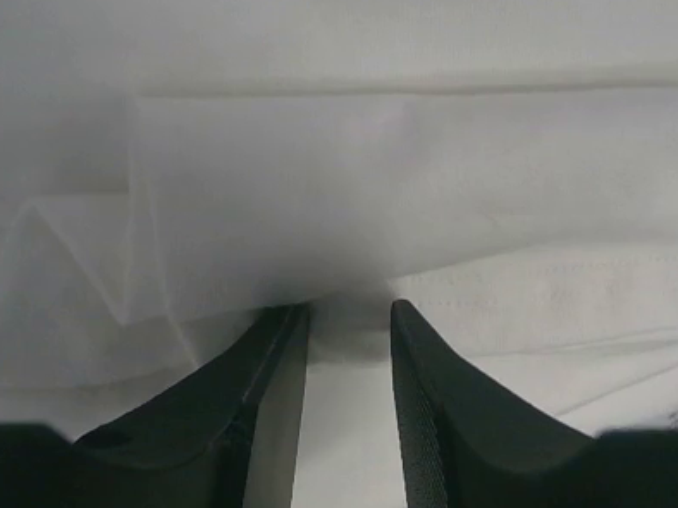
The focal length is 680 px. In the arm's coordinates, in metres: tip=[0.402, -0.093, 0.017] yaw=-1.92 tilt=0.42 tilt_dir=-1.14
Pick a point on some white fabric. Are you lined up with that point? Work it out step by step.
White fabric: pixel (413, 152)
Going straight down, the gripper lands at: (336, 299)
Error right in the image ~ 0.016 m
Error up in the image ~ 0.035 m
Image right, in the arm's axes = (cos(yaw), sin(yaw)) = (cos(-1.92), sin(-1.92)) = (-0.342, -0.940)
Image up, in the arm's axes = (-sin(yaw), cos(yaw)) = (0.940, -0.342)
Move = error right * image right + error up * image up = 0.016 * (-0.342, -0.940) + 0.035 * (0.940, -0.342) = (0.027, -0.027) m
Target = tip + move = (0.402, -0.093) + (0.027, -0.027) = (0.429, -0.120) m
Length of the move = sqrt(0.027**2 + (-0.027)**2) = 0.038 m
Lined up (within 0.02 m)? 0.038 >= 0.02, so no
